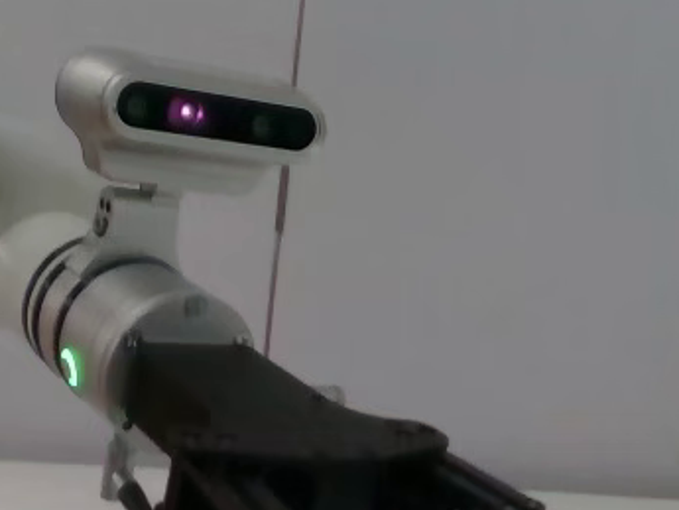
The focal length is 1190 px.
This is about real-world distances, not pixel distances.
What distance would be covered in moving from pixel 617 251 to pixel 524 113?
4.29 inches

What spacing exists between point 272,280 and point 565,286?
0.621 ft

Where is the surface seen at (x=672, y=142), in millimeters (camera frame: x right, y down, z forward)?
(211, -72, 769)

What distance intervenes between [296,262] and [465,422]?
0.500ft

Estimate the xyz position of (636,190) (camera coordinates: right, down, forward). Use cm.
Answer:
(18.9, -4.2, 77.0)

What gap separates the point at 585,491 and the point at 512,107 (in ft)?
0.833

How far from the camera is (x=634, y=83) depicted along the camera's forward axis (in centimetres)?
75.7

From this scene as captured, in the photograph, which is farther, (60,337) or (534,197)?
(534,197)

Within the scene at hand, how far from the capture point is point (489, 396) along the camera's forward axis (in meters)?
0.777

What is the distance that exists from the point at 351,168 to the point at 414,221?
5.3 centimetres

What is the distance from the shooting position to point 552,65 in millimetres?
747

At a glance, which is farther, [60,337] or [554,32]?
[554,32]

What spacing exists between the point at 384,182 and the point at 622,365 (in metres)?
0.199

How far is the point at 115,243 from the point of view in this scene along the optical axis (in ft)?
1.407

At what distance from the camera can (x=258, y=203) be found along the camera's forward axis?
0.728 m

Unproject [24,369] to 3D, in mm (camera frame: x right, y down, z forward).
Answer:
(-190, 69, 720)

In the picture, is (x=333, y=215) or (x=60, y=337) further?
(x=333, y=215)

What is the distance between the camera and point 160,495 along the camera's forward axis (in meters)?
0.685

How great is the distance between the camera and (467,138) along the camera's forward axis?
746 mm

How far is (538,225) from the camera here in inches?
30.06

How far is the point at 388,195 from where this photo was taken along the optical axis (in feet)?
2.438
